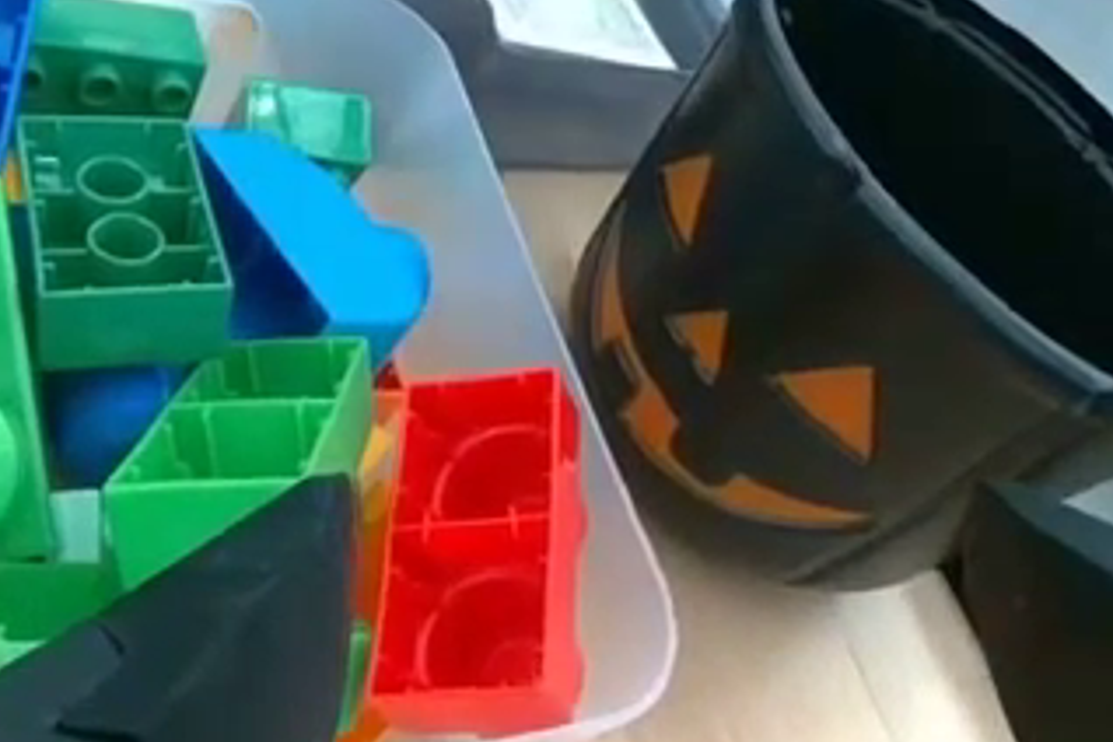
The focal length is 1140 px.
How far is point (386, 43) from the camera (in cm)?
30.1
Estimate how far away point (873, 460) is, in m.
0.28
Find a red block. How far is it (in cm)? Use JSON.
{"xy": [477, 656], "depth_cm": 18.5}
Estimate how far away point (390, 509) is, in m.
0.20
